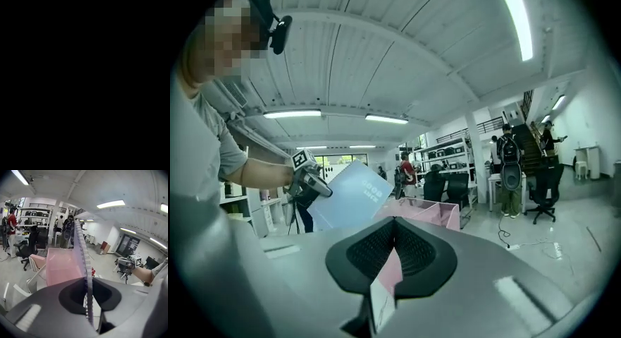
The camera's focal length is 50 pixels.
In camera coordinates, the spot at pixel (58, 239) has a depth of 3.1 m.
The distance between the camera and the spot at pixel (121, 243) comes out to 4.7 m.
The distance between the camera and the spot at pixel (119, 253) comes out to 5.0 m.
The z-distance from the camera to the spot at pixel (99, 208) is 2.2 m.
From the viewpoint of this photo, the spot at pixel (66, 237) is 2.1 m away.
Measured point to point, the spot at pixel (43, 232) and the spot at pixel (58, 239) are 1.6 m apart.
